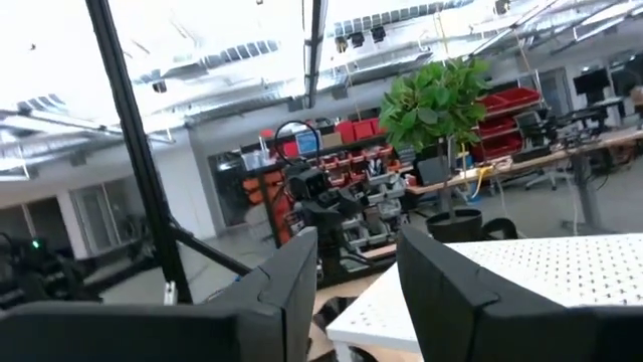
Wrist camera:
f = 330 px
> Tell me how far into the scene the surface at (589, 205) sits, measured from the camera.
About 2.69 m
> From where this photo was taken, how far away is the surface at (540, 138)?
About 3.65 m
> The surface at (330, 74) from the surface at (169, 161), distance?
About 2.48 m
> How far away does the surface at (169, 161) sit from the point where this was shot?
About 4.34 m
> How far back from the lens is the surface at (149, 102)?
About 3.97 m
